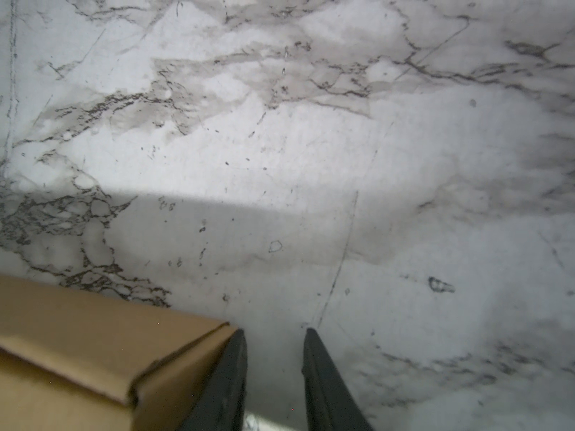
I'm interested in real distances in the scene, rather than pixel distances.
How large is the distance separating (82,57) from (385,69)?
16.9cm

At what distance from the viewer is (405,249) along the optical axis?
9.8 centimetres

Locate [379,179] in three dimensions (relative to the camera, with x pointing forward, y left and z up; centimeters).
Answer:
(10.1, -3.8, 1.4)

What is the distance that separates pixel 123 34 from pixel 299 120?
0.385 ft

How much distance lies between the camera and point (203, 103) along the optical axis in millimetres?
118

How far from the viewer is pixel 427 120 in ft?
0.33

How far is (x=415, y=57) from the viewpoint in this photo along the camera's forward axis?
0.338 ft

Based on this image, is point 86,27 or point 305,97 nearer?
point 305,97

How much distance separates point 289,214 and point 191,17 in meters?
0.11

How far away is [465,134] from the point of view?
97 mm

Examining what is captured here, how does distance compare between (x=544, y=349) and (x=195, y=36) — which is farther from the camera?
(x=195, y=36)

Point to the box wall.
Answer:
[52, 355]

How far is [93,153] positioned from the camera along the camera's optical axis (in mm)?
127

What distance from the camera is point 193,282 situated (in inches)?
4.37

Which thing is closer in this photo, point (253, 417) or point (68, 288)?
point (253, 417)

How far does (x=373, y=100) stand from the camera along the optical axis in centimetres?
10.4

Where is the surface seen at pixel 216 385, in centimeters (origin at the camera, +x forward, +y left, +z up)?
(6.7, 2.0, -4.4)

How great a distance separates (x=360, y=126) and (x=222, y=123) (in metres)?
0.07
